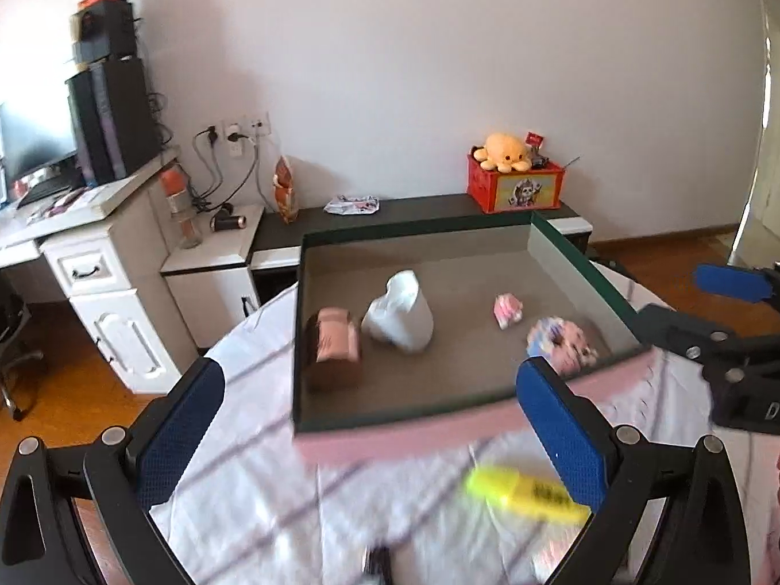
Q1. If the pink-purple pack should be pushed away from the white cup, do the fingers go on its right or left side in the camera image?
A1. Left.

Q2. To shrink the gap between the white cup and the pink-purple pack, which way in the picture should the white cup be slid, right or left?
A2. Right.

